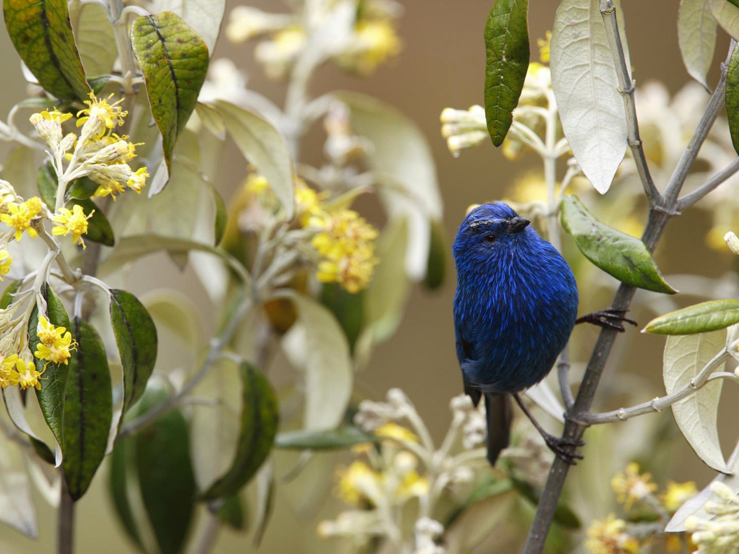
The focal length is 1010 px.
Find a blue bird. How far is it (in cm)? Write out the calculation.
Location: (513, 316)
Endpoints: (496, 460), (501, 202)
Size in the image = √((501 − 496)² + (460 − 202)²) = 258 px
Physical size ≈ 11.9 cm
Distance = focal length × physical size ÷ size in the image = 1010 × 11.9 ÷ 258 = 46.6 cm
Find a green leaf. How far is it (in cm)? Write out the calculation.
Location: (85, 410)
Endpoints: (78, 499), (90, 325)
Size in the image = √((90 − 78)² + (499 − 325)²) = 174 px
Physical size ≈ 6.8 cm
Distance = focal length × physical size ÷ size in the image = 1010 × 6.8 ÷ 174 = 39.5 cm
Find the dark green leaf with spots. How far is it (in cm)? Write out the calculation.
Location: (170, 71)
Endpoints: (164, 12), (170, 167)
Size in the image = √((170 − 164)² + (167 − 12)²) = 155 px
Physical size ≈ 6.0 cm
Distance = focal length × physical size ÷ size in the image = 1010 × 6.0 ÷ 155 = 39.1 cm
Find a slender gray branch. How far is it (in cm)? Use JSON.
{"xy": [731, 167], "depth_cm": 39.7}
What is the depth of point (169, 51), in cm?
38.7
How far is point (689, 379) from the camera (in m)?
0.403
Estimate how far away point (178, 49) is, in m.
0.388
